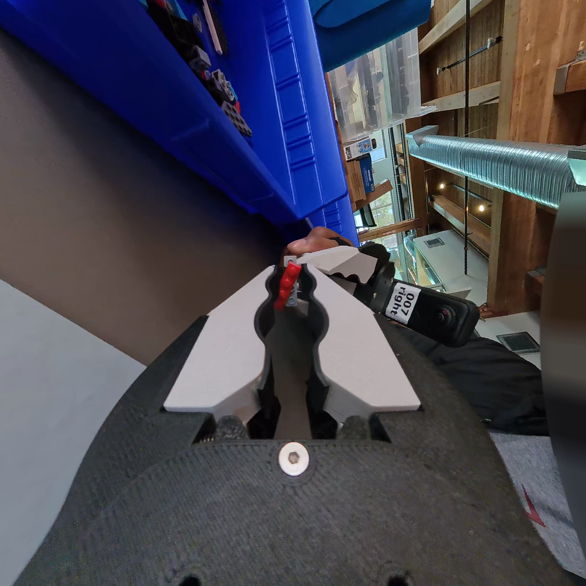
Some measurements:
please estimate depth for the spot at [312, 406]
1) 0.201m 2) 0.838m 3) 0.521m 4) 0.324m
Answer: 4
farther from camera: the little red plate near [287, 290] or the spot at [375, 537]?
1) the spot at [375, 537] 2) the little red plate near [287, 290]
Answer: 2
how much farther is the spot at [361, 191] compared to the spot at [157, 145]
1) 6.439m 2) 13.998m 3) 2.962m 4) 1.362m
Answer: 4
Depth estimate for the spot at [521, 62], please.
1) 11.323m 2) 2.535m 3) 4.175m 4) 6.875m
Answer: 2
What's the camera's distance to the spot at [172, 1]?
1) 0.366m 2) 0.179m
Answer: 2
Can you tell how far the spot at [87, 280] is from the camera?
1) 0.156m 2) 0.098m
Answer: 2
